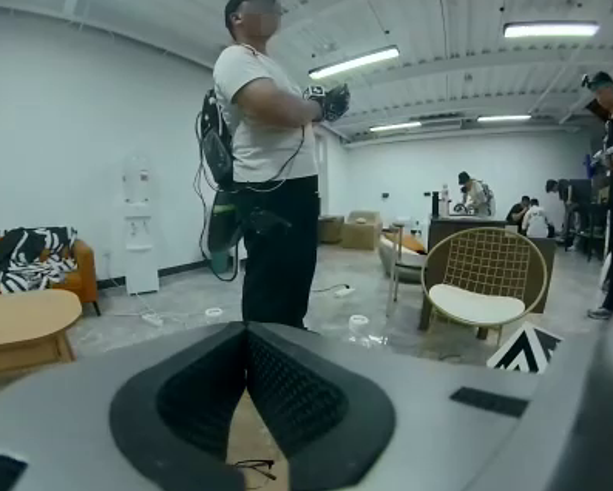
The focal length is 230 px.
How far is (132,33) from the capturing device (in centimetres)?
132.1

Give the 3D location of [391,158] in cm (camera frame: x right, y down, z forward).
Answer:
(205.3, -196.2, 530.6)

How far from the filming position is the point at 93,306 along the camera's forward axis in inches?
54.45

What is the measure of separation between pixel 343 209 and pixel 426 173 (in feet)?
6.860

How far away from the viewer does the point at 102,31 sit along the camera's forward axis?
115.3cm

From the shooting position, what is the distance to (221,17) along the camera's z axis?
65.21 inches

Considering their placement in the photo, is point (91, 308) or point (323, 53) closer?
point (91, 308)

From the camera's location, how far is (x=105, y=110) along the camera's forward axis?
1.456 m

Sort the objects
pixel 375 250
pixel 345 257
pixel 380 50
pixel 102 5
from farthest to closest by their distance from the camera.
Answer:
pixel 375 250 > pixel 345 257 > pixel 380 50 > pixel 102 5

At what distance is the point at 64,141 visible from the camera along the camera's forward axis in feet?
3.926

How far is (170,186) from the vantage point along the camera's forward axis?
2261 mm

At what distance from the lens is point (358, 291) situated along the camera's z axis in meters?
2.461

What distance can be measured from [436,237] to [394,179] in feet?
14.267

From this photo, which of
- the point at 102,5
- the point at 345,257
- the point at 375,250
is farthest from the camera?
the point at 375,250

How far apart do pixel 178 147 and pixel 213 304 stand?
1.842 m

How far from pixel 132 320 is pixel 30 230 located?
1.112 m

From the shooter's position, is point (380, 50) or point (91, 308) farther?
point (380, 50)

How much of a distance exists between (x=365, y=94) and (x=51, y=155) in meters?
4.827

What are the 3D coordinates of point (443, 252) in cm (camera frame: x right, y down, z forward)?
(84.2, 6.1, 142.3)

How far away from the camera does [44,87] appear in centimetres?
89.0

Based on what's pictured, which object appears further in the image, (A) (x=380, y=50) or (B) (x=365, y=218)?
(B) (x=365, y=218)

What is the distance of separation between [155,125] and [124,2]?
1.380 meters

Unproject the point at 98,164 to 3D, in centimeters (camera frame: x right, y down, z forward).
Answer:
(-191.0, -70.9, 152.2)
